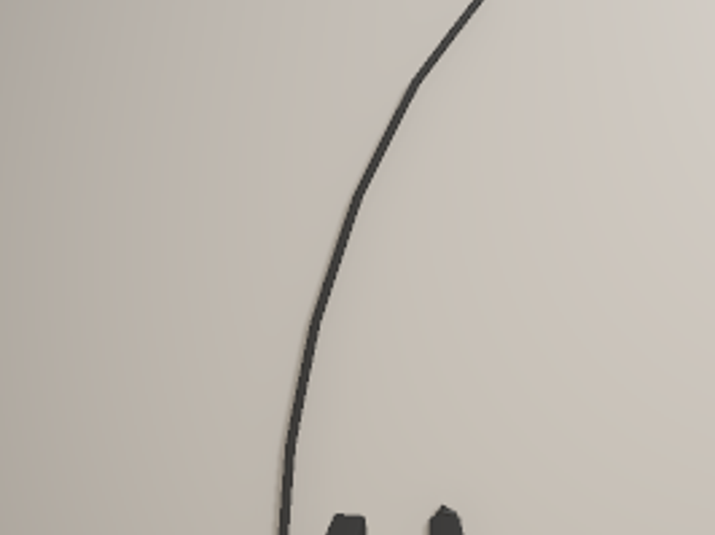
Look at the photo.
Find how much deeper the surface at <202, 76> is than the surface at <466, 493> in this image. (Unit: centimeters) 7.1
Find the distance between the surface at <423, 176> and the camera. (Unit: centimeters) 21.1
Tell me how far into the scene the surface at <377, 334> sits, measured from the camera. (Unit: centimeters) 20.2
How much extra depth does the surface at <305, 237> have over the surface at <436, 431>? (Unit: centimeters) 3.0
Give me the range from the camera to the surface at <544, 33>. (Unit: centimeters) 21.2
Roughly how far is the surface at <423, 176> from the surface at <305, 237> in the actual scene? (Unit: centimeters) 4.5
